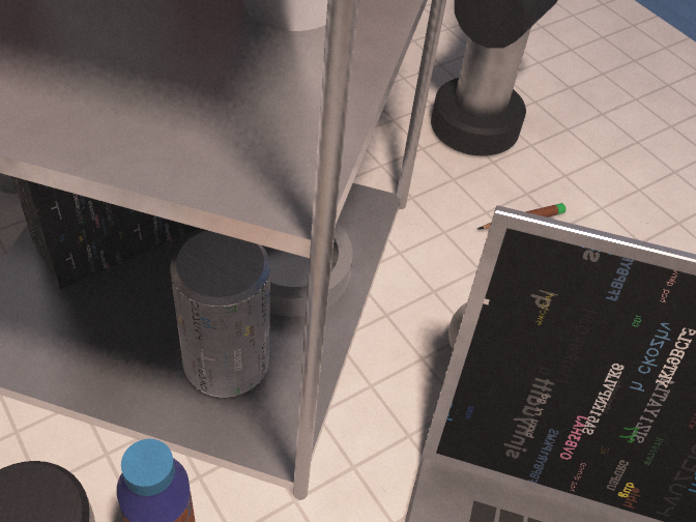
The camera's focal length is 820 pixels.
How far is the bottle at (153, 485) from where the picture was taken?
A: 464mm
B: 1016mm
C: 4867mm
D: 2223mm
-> A: 464mm
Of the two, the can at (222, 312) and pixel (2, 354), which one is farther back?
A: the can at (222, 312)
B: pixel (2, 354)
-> B: pixel (2, 354)
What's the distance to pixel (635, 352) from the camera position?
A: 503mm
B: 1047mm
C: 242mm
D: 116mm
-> A: 503mm
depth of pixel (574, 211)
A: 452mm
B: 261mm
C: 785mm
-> C: 785mm
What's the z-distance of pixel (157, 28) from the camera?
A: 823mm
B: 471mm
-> B: 471mm
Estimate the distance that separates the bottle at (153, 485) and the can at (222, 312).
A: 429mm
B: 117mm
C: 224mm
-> B: 117mm
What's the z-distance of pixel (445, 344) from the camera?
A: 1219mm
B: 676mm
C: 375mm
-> B: 676mm
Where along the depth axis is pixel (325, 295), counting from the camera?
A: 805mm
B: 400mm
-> B: 400mm
